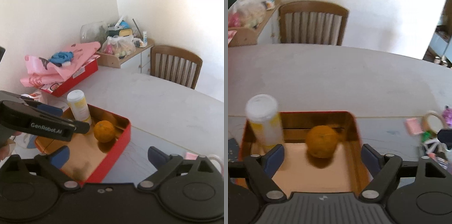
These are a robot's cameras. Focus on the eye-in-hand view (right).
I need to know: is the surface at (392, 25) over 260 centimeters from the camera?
no

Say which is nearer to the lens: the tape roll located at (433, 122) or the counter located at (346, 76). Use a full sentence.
Of the tape roll located at (433, 122) and the counter located at (346, 76), the camera is closer to the tape roll.

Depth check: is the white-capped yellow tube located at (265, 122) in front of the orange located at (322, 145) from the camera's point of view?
yes

